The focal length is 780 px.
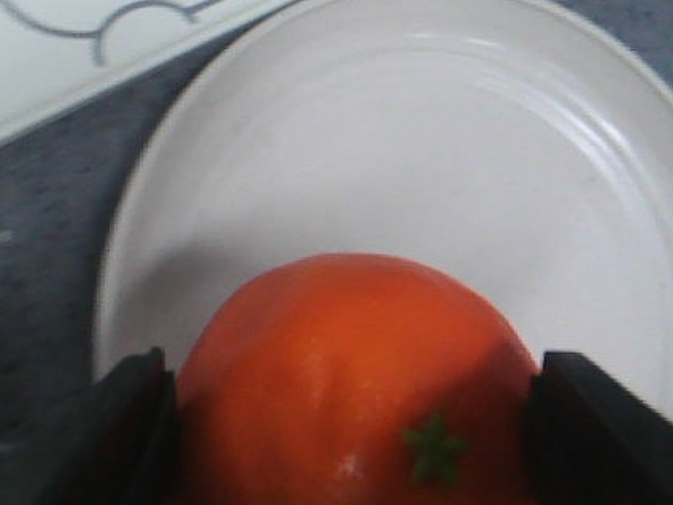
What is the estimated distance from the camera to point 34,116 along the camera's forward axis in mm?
198

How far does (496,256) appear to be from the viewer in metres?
0.242

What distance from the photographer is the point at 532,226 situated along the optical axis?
24.8 centimetres

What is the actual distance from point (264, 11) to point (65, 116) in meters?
0.063

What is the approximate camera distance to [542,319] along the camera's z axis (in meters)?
0.242

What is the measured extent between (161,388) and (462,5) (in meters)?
0.161

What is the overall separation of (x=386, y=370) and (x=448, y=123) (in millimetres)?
148

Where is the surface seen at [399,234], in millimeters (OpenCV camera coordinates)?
(19, -5, 233)

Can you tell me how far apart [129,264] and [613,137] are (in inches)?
6.26

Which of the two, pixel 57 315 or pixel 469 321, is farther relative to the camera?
pixel 57 315

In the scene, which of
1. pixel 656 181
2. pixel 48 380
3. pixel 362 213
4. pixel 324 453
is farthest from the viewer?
pixel 656 181

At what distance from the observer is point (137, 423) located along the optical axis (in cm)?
10.5

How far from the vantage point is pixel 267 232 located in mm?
220

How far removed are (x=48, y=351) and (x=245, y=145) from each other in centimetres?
7.4

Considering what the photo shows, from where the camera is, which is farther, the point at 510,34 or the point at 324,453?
the point at 510,34

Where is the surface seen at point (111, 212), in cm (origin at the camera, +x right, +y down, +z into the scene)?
(-6.0, -1.1, 21.0)

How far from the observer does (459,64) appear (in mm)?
241

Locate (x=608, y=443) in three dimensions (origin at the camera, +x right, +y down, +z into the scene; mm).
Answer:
(31, 22, 90)

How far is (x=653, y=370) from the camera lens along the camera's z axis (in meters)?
0.249

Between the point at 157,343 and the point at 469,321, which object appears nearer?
the point at 469,321

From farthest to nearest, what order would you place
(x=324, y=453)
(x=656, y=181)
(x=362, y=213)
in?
1. (x=656, y=181)
2. (x=362, y=213)
3. (x=324, y=453)

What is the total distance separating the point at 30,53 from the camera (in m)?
0.210
